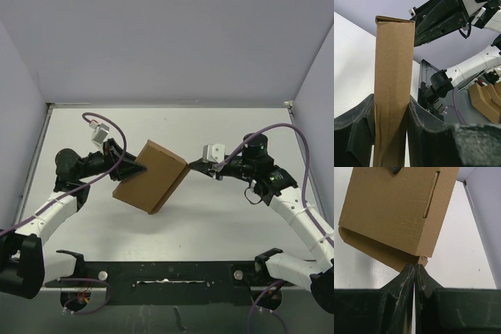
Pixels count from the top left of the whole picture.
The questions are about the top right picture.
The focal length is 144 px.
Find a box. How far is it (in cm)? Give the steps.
Location: (393, 64)
Edge pixels: (374, 91), (410, 92)
Span in pixels = √((410 − 374)² + (92 − 91)²) = 36 px
Real span ≈ 2.9 cm
Depth = focal length × real span ÷ span in pixels = 144 × 2.9 ÷ 36 = 11.6 cm
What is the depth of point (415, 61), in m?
0.88
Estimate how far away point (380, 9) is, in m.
0.74
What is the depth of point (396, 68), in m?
0.11
